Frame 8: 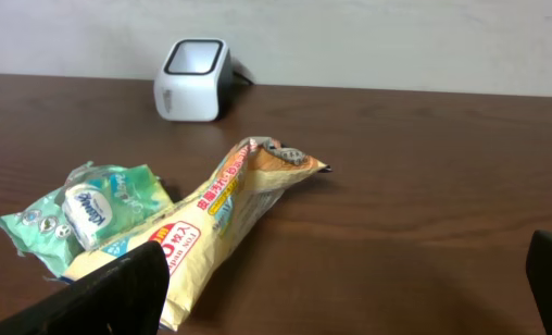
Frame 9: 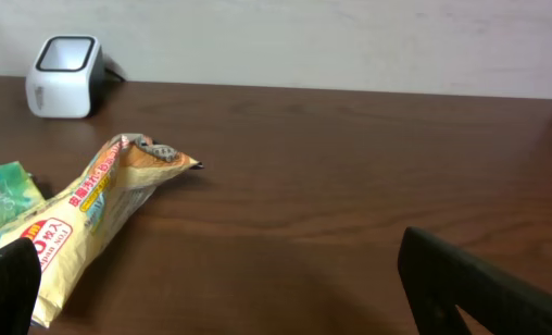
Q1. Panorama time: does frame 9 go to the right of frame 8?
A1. yes

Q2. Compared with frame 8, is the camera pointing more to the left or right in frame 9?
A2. right

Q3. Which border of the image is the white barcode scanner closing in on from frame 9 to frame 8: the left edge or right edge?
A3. right edge

